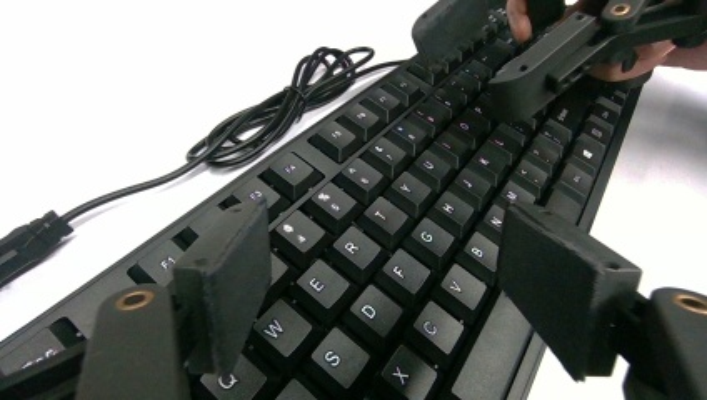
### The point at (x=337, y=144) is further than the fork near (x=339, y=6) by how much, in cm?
no fork in view

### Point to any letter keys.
(x=359, y=250)

